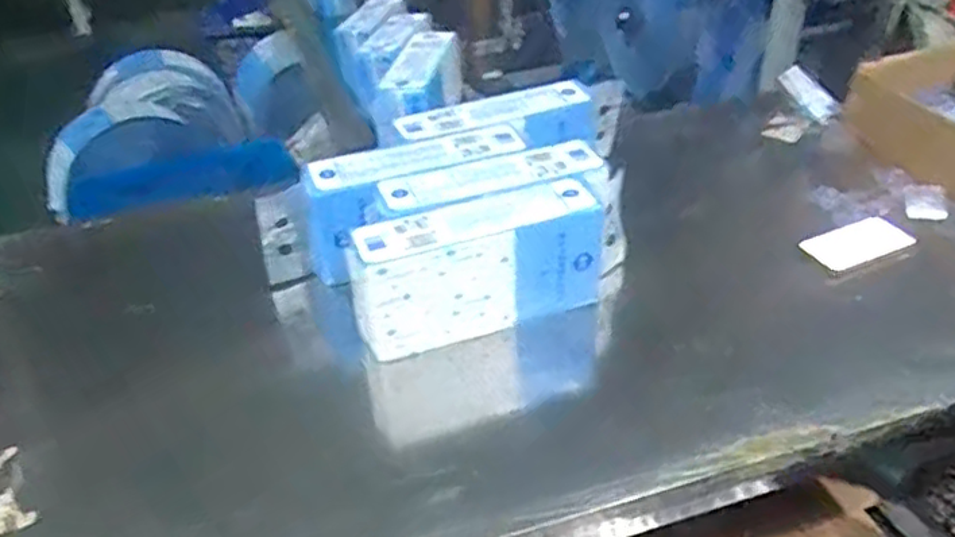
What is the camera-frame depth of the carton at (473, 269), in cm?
97.9
